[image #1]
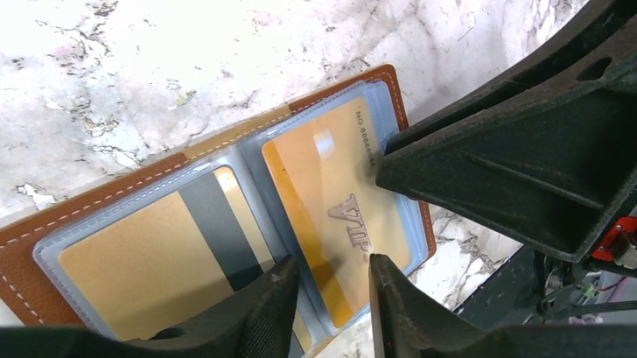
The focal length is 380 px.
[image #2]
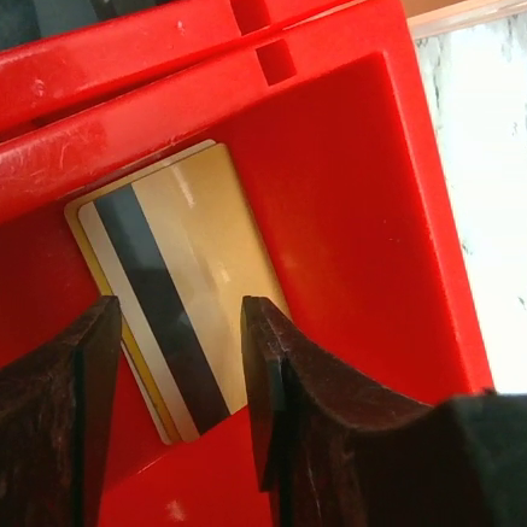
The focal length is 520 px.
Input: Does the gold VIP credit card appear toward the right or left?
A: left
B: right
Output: A
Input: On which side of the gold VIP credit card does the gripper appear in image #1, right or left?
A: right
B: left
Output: A
